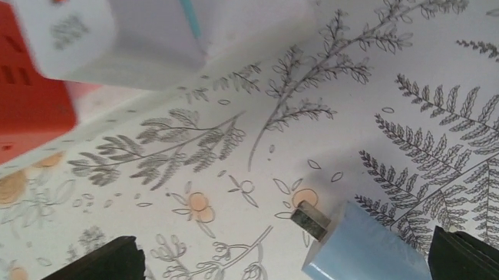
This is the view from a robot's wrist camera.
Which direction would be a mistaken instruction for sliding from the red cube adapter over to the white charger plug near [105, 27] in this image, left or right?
left
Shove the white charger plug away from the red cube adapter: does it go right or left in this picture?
right
